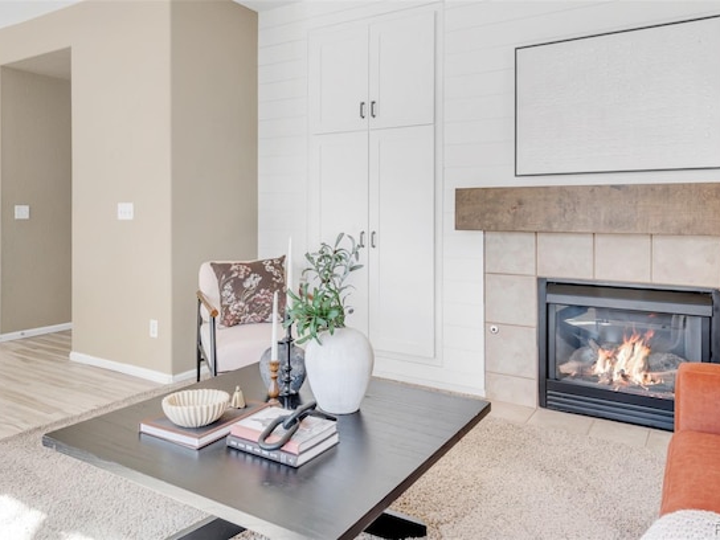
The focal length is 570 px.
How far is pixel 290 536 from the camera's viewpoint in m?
1.12

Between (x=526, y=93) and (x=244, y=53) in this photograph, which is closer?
(x=526, y=93)

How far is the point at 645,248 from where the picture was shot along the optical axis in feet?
9.47

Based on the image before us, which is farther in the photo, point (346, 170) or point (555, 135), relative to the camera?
point (346, 170)

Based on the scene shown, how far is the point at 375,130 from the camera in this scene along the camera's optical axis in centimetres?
374

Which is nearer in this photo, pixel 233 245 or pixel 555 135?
pixel 555 135

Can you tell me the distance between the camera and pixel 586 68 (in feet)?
9.74

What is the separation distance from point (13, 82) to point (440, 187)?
3.84 meters

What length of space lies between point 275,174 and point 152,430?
293 cm

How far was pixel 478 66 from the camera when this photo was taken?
3333mm

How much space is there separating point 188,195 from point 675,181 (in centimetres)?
290

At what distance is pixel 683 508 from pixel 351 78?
326 cm

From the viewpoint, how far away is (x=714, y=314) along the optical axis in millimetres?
2732

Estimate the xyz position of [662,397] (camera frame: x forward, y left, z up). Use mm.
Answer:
(2883, -1553, -656)

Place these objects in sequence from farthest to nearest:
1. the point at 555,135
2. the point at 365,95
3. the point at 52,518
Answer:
the point at 365,95
the point at 555,135
the point at 52,518

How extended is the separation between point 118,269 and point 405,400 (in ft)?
9.20

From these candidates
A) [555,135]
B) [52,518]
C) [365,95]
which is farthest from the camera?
[365,95]

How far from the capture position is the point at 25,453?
2600 mm

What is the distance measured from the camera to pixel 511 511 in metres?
2.06

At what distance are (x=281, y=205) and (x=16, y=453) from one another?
2.31 meters

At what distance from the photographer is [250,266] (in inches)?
138

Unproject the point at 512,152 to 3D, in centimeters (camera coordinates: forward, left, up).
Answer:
(325, -88, 67)

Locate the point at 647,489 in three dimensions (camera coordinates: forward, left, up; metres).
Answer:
(2.21, -1.13, -0.86)
